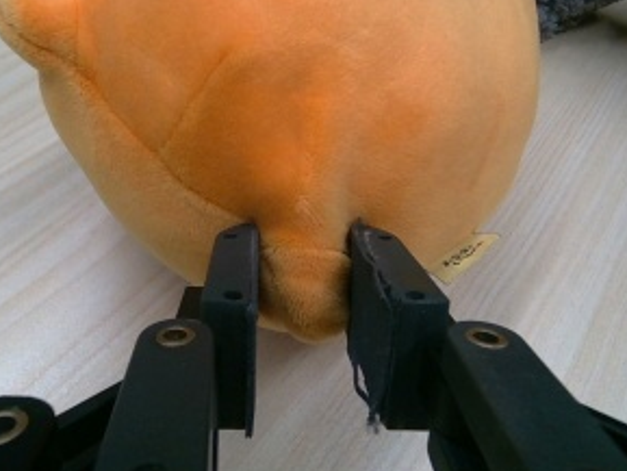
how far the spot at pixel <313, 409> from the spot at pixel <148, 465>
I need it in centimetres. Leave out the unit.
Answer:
9.8
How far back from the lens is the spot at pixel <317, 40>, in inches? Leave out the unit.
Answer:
4.0
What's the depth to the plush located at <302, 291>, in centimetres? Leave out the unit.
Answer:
9.7
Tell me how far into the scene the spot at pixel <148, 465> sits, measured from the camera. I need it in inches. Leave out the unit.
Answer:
1.8
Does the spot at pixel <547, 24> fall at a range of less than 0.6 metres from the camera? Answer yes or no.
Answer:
yes
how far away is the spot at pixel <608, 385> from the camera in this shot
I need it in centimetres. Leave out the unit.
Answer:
16.2
